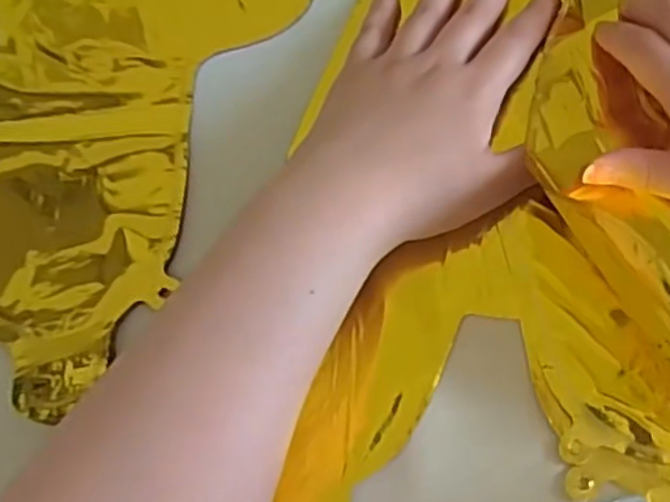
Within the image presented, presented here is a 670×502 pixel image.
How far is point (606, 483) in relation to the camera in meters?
0.304

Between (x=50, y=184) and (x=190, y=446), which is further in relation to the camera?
(x=50, y=184)

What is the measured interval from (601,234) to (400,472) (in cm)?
14.0

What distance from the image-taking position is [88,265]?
0.386m

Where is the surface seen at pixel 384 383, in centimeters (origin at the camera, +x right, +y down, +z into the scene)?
(2.4, 5.9, 34.1)

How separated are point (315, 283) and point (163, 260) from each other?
0.099 meters

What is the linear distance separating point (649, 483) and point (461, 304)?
114 millimetres

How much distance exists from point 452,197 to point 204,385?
0.125 m

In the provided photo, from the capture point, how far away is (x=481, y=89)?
343 mm

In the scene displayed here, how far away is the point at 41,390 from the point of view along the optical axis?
1.203 feet

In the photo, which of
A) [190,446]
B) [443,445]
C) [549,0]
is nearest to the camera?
[190,446]

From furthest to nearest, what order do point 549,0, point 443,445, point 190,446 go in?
point 549,0 > point 443,445 > point 190,446

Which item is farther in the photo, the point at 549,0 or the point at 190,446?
the point at 549,0

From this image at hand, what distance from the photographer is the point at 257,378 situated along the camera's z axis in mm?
302

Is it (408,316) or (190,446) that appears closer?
(190,446)

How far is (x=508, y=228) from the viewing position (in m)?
0.347

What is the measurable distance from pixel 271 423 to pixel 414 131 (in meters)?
0.134

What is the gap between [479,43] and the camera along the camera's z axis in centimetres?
35.9

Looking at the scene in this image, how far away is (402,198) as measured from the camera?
32.2 centimetres

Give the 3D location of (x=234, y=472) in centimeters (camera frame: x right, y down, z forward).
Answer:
(-3.4, 8.2, 29.9)

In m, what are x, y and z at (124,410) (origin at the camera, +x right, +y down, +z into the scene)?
(-0.072, 0.058, 0.304)

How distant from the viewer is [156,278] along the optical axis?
377 mm

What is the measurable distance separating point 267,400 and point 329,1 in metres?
0.211
